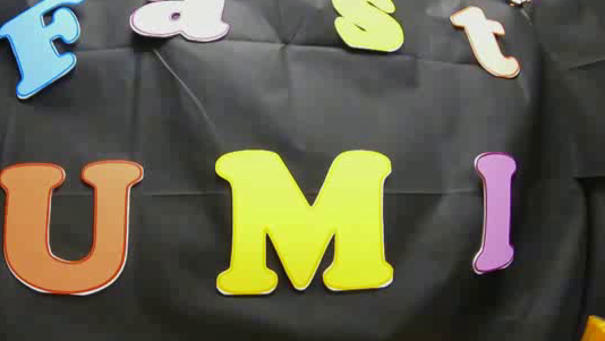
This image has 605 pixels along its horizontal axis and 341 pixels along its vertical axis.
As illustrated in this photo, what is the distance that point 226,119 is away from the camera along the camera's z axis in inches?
27.59

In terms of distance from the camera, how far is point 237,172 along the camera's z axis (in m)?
0.670

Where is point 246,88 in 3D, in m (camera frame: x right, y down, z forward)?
(-0.107, -0.192, 0.729)

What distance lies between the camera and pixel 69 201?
1.957ft

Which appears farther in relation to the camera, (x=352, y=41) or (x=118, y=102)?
(x=352, y=41)

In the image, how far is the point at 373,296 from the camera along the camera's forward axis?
69.9cm

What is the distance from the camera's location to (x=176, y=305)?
23.17 inches

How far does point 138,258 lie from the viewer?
599 millimetres

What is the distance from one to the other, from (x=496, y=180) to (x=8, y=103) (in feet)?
3.941

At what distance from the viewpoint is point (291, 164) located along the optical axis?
0.713 metres

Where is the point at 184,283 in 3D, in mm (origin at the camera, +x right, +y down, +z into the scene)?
(-209, 234, 602)

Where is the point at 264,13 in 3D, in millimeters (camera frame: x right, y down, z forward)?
(-65, -443, 824)

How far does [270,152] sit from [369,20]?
1.748 feet

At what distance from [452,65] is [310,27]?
16.92 inches

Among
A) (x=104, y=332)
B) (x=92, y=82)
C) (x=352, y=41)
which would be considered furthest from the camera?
(x=352, y=41)

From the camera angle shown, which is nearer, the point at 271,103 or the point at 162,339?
the point at 162,339

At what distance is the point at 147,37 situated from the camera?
72.0 centimetres

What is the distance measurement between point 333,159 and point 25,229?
649 millimetres

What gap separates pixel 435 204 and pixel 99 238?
2.369 ft

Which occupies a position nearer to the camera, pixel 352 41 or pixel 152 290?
pixel 152 290

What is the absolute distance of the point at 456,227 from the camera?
79.7 centimetres

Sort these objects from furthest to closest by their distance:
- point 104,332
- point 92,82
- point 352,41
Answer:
point 352,41, point 92,82, point 104,332

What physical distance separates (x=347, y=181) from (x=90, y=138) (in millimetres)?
533
